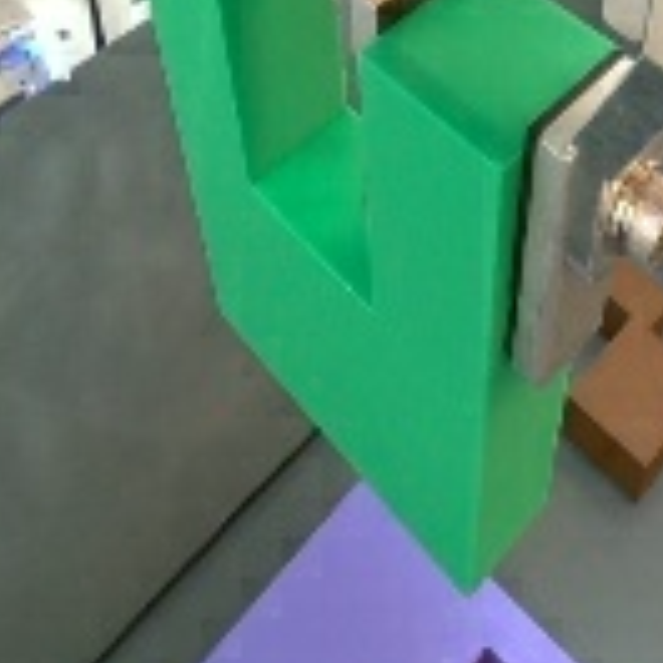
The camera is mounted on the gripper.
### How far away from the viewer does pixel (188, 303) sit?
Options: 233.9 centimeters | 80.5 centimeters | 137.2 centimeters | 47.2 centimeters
47.2 centimeters

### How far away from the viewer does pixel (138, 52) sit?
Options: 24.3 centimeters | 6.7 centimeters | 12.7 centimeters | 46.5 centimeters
46.5 centimeters

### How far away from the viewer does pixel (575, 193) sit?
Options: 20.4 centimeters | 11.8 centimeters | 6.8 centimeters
11.8 centimeters

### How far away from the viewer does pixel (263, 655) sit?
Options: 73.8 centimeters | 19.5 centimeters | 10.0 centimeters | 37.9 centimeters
37.9 centimeters

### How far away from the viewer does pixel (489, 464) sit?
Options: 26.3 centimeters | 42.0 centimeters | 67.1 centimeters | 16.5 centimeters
16.5 centimeters

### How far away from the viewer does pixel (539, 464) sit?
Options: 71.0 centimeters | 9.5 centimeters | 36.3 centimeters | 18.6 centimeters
18.6 centimeters

